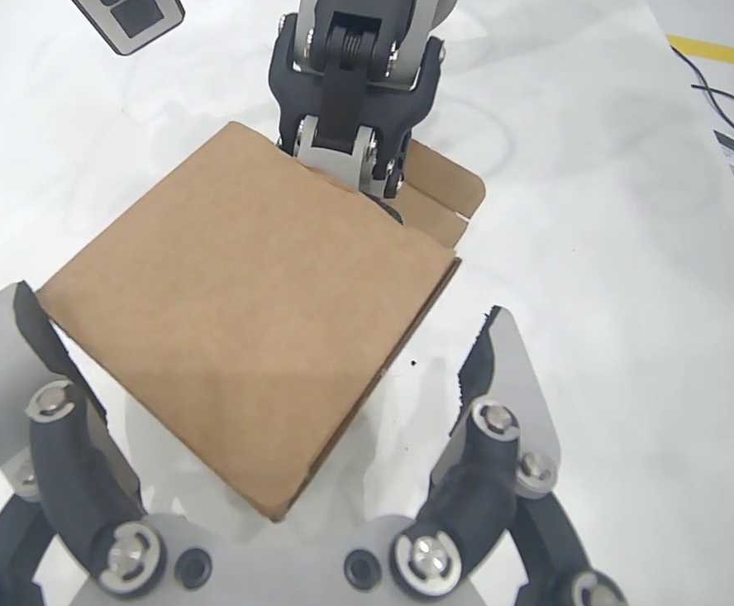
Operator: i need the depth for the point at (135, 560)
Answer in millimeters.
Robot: 51 millimeters
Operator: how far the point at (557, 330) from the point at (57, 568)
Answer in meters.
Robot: 0.230 meters
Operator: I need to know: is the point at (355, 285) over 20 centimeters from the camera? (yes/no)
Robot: no
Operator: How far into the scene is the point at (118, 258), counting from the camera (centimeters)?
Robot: 9.3 centimeters
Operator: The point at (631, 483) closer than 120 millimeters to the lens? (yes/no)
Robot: no
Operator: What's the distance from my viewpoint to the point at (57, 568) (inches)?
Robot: 4.8 inches
